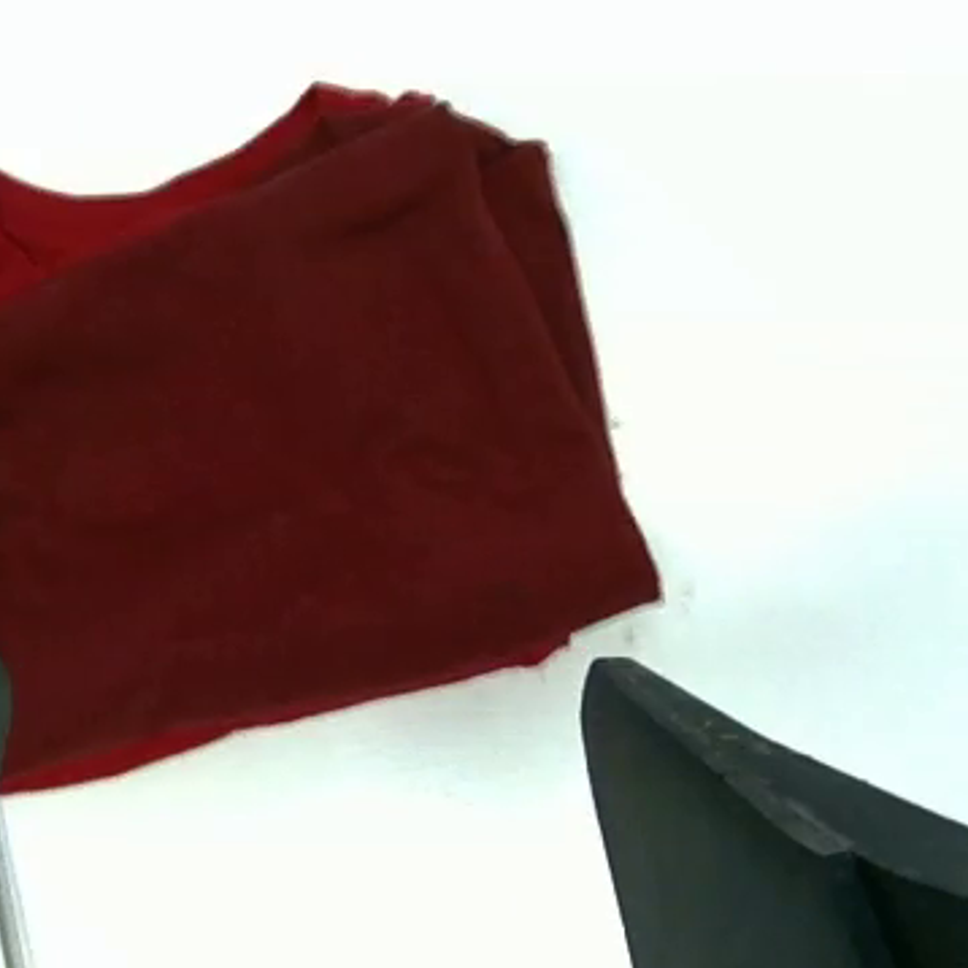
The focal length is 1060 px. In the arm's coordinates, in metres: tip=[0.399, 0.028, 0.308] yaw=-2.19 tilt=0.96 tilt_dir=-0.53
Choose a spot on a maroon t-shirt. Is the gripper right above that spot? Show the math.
Maroon t-shirt: at (250, 444)
Spot straight below the gripper: (403, 650)
Offset right in the image ≈ -0.060 m
Offset up in the image ≈ 0.080 m
Image right, in the arm's axes = (cos(yaw), sin(yaw)) = (cos(-2.19), sin(-2.19)) = (-0.580, -0.814)
Image up, in the arm's axes = (-sin(yaw), cos(yaw)) = (0.814, -0.580)
Move = offset right × image right + offset up × image up = -0.060 × (-0.580, -0.814) + 0.080 × (0.814, -0.580) = (0.100, 0.002) m
Goal = tip + move = (0.399, 0.028) + (0.100, 0.002) = (0.499, 0.030) m
Length of the move = √(0.100² + 0.002²) = 0.100 m
Lined up (within 0.02 m)? 0.100 ≥ 0.02, so no
